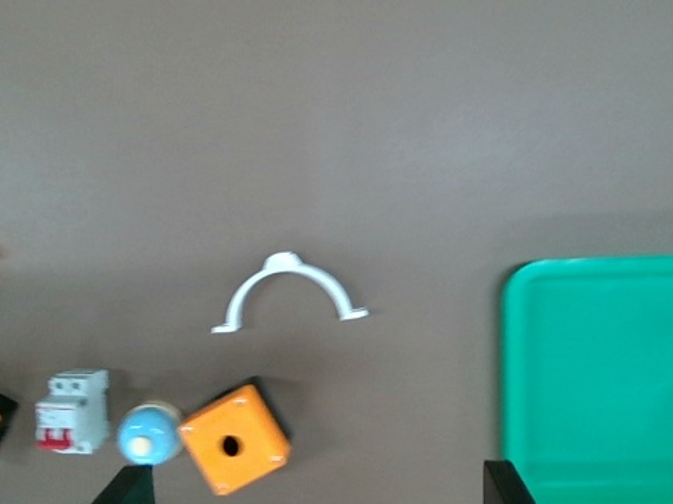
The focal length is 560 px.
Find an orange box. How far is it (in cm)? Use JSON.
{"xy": [234, 439], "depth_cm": 53.1}
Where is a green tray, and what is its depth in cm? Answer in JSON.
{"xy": [659, 374], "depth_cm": 56.1}
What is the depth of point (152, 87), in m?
0.550
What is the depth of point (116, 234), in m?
0.569
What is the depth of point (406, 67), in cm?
53.8
